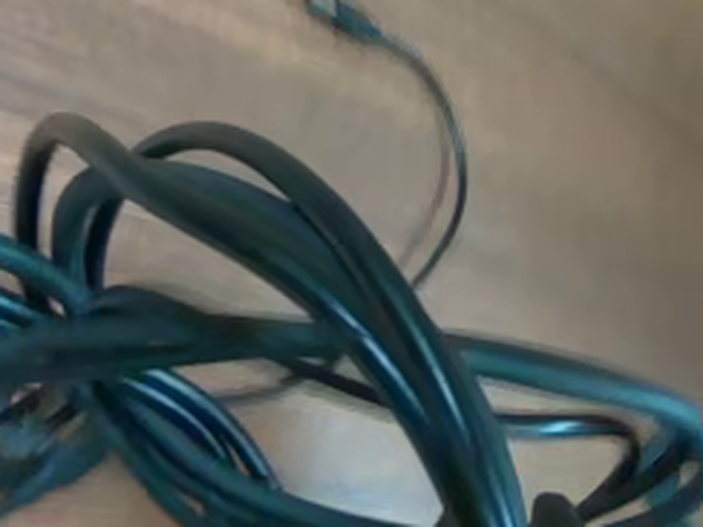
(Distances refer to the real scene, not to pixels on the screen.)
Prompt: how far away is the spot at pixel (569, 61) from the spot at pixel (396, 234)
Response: Straight line: 15.8 cm.

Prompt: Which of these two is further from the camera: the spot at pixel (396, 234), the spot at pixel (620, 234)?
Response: That would be the spot at pixel (620, 234).

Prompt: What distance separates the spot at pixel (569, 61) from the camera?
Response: Its depth is about 46.8 cm.

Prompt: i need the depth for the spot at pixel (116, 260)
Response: 31.1 cm, roughly.

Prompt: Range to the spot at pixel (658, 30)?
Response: It's 52.4 cm away.

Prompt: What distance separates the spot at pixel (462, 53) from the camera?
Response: About 42.2 cm from the camera.

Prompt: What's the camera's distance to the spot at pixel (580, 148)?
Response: Close to 46.0 cm.

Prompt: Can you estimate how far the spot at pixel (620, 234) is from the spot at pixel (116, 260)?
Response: Just about 26.2 cm.

